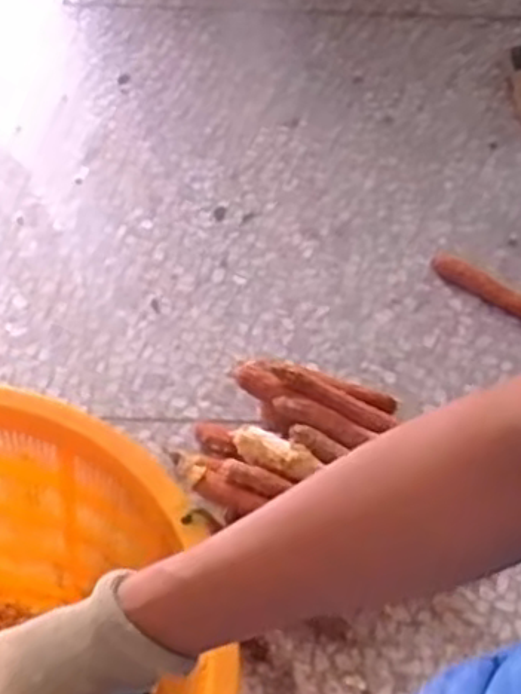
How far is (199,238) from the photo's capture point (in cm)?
133.6

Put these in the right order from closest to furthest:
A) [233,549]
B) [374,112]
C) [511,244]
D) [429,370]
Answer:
[233,549] < [429,370] < [511,244] < [374,112]

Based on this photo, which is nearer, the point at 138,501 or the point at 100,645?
the point at 100,645

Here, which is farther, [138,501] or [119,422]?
[119,422]

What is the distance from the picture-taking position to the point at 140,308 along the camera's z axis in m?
1.243

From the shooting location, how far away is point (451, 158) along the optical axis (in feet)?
4.824

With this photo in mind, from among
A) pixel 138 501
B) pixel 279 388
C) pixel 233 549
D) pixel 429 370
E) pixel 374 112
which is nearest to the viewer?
pixel 233 549

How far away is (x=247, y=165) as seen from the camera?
1450 mm

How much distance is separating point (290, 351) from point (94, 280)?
302 millimetres

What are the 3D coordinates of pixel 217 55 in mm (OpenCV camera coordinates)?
(-79, -536, 1659)

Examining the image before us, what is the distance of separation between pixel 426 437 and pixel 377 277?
931 millimetres

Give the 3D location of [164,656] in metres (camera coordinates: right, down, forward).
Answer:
(-0.043, 0.137, 0.404)

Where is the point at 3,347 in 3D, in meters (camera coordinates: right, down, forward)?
(-0.337, 0.000, 1.198)

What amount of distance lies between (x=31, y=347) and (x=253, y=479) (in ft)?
1.286

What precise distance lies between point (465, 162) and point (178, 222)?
0.485 meters

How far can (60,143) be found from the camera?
57.89 inches

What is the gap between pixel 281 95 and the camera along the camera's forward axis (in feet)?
5.201

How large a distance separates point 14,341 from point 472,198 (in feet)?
2.385

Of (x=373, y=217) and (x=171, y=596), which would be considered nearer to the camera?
(x=171, y=596)

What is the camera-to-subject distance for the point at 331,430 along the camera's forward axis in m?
1.026

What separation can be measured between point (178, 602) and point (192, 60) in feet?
4.643

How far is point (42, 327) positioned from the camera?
1222 mm

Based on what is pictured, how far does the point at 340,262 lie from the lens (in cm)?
131.4
